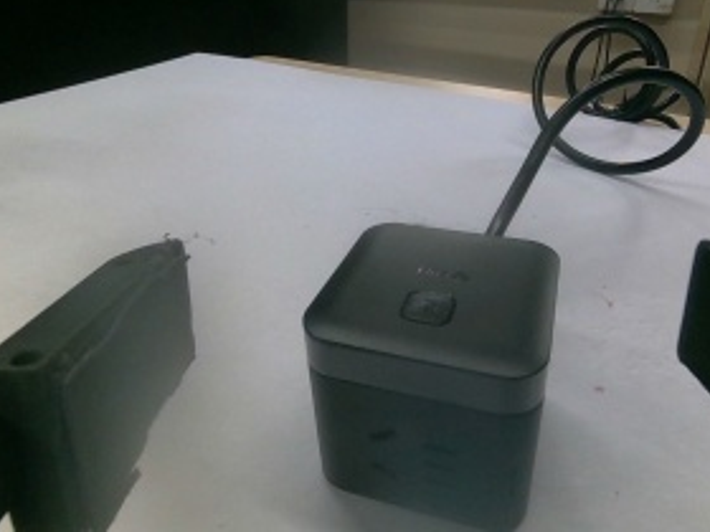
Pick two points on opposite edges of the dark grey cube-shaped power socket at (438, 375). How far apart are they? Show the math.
Real size ≈ 5.4 cm
Opposite edges: (309, 358), (541, 389)
Size in pixels = √((541 − 309)² + (389 − 358)²) = 234 px
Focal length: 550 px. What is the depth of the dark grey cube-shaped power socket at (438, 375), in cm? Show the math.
Distance = focal length × real size ÷ size in pixels = 550 × 5.4 ÷ 234 = 12.7 cm
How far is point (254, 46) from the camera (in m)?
1.22
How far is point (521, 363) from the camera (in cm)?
12.0
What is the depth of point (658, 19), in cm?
132.6
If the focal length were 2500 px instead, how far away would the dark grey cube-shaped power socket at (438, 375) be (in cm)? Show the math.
Distance = focal length × real size ÷ size in pixels = 2500 × 5.4 ÷ 234 = 57.7 cm
